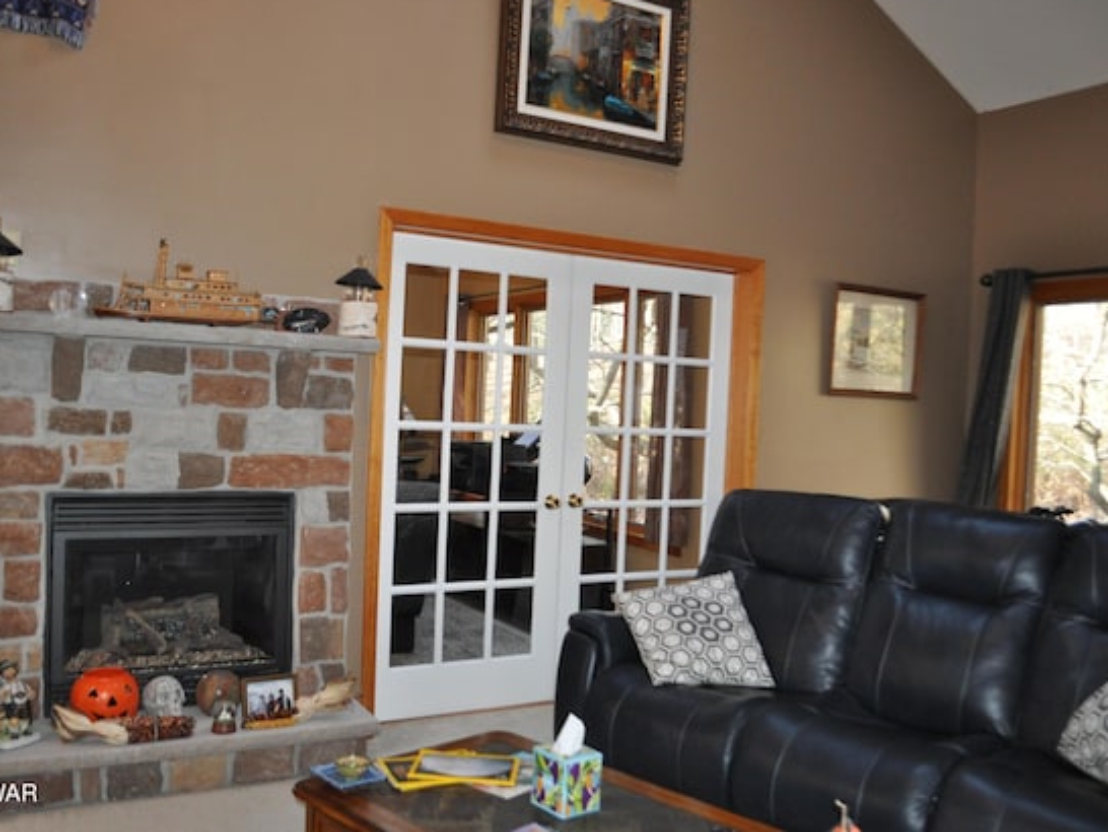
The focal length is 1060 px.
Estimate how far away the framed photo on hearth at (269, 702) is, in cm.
354.7
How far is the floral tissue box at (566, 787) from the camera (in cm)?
227.9
